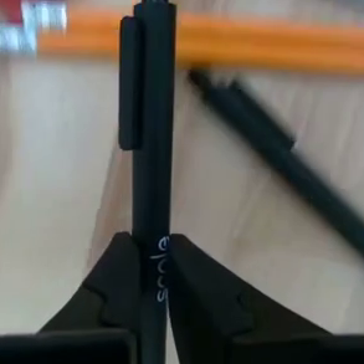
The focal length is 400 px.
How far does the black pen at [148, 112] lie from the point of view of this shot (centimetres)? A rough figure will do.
Estimated at 9 cm.
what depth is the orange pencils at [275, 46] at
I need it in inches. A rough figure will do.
The orange pencils at [275, 46] sits about 5 in away.
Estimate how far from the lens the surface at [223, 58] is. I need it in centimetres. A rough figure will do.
The camera is 14 cm from the surface at [223, 58].
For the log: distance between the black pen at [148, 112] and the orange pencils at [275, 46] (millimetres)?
Straight line: 67 mm.
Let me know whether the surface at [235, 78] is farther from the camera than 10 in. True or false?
False
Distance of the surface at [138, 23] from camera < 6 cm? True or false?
False
